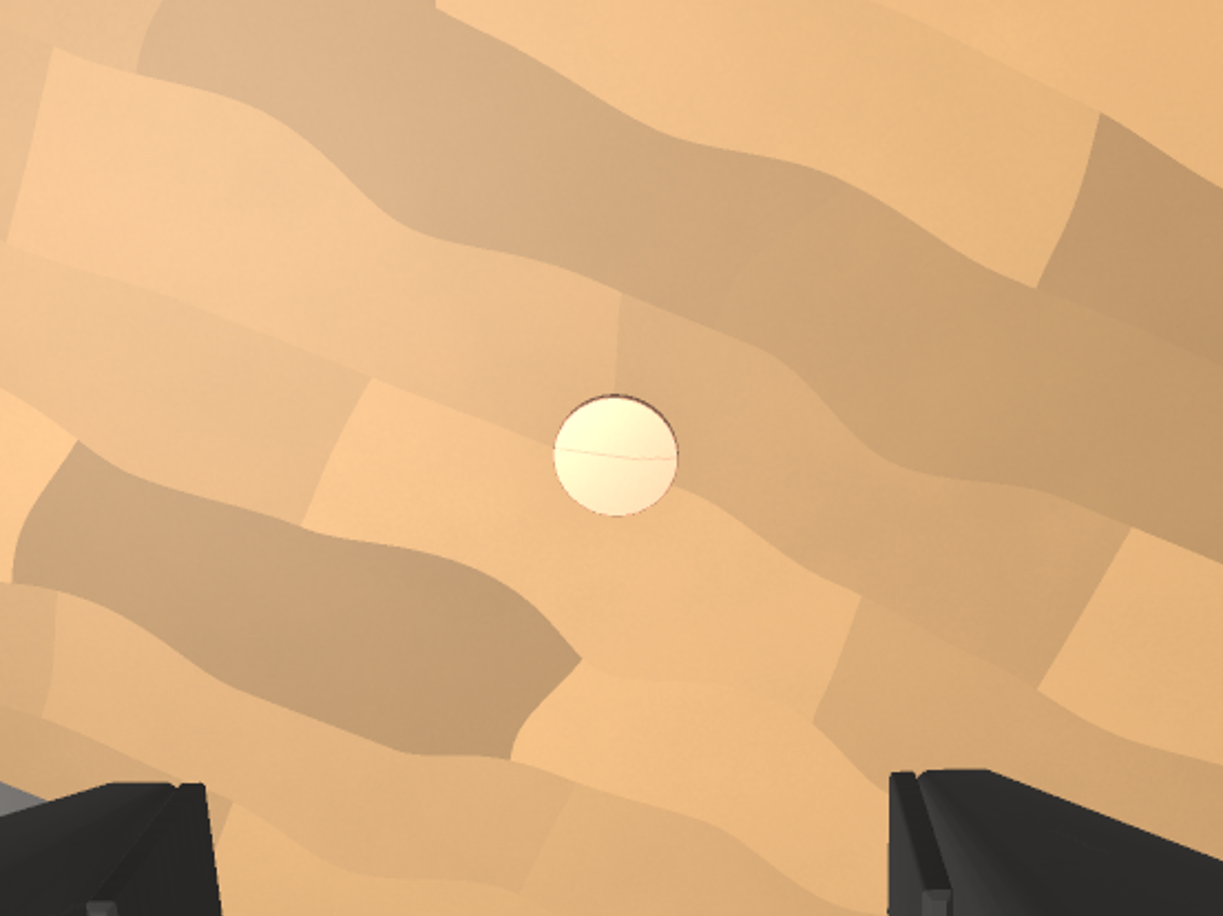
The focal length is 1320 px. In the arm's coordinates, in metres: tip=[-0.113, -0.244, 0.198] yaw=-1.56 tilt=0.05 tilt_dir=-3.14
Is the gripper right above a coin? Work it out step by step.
Coin: at (615, 454)
Going straight down, the gripper lands at: (623, 464)
Gap right in the picture ≈ -0.001 m
Gap up in the picture ≈ 0.002 m
Picture right, in the arm's axes = (cos(yaw), sin(yaw)) = (cos(-1.56), sin(-1.56)) = (0.011, -1.000)
Picture up, in the arm's axes = (-sin(yaw), cos(yaw)) = (1.000, 0.011)
Move = gap right × picture right + gap up × picture up = -0.001 × (0.011, -1.000) + 0.002 × (1.000, 0.011) = (0.002, 0.001) m
Target = tip + move = (-0.113, -0.244) + (0.002, 0.001) = (-0.111, -0.243) m
Distance to move = √(0.002² + 0.001²) = 0.002 m
Lined up (within 0.02 m)? 0.002 < 0.02, so yes
